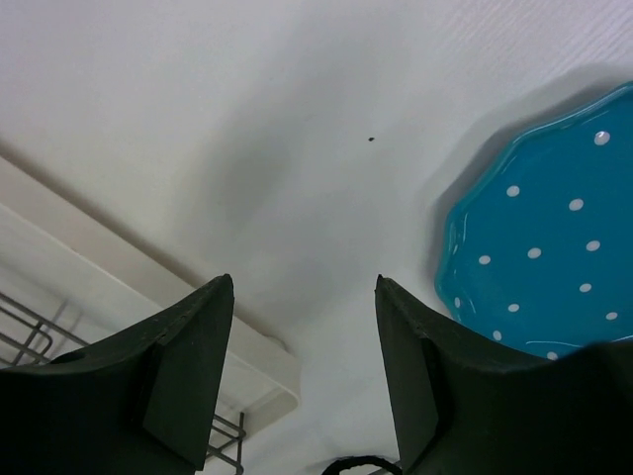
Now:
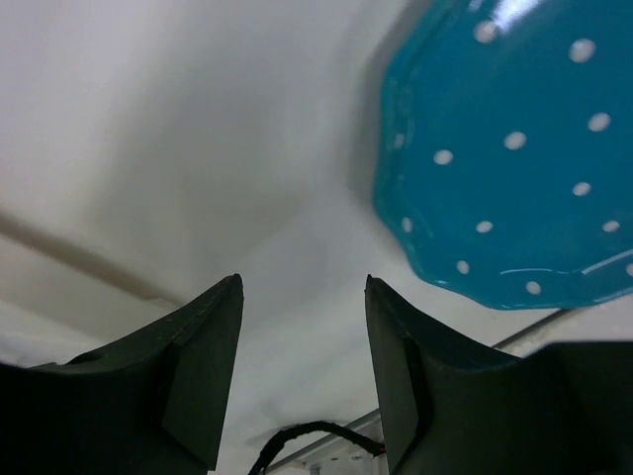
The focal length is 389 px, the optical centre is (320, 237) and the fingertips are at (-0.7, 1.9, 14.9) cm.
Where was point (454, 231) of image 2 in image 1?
[491, 309]
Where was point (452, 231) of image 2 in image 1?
[490, 308]
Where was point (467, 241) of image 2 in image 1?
[501, 317]
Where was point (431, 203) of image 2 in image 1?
[475, 288]
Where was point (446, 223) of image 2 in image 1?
[485, 302]
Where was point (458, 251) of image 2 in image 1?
[494, 323]
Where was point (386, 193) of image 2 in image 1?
[443, 281]
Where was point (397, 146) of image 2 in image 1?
[453, 252]
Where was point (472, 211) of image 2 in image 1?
[505, 296]
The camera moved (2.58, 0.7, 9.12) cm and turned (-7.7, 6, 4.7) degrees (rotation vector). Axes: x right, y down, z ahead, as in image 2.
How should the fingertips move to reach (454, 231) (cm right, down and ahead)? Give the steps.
Same point in image 1: (491, 309)
Lens distortion: small, but the parallax is too slight for a reliable depth
Depth by eye ≈ 19.0 cm
Right of the camera = (x - centre x) × depth / focal length = (454 - 320) × 19.0 / 389 = 6.5 cm
Down from the camera = (y - centre y) × depth / focal length = (231 - 237) × 19.0 / 389 = -0.3 cm
Offset = (right, down, depth) - fingertips = (6.5, -0.3, 19.0) - (-0.7, 1.9, 14.9) = (7.2, -2.2, 4.1) cm
Between the fingers? no
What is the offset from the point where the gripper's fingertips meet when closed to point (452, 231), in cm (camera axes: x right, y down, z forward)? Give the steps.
Same point in image 1: (490, 308)
Lens distortion: small, but the parallax is too slight for a reliable depth
Depth by eye ≈ 18.9 cm
Right of the camera = (x - centre x) × depth / focal length = (452 - 320) × 18.9 / 389 = 6.4 cm
Down from the camera = (y - centre y) × depth / focal length = (231 - 237) × 18.9 / 389 = -0.3 cm
Offset = (right, down, depth) - fingertips = (6.4, -0.3, 18.9) - (-0.7, 1.9, 14.9) = (7.1, -2.2, 4.0) cm
Between the fingers? no
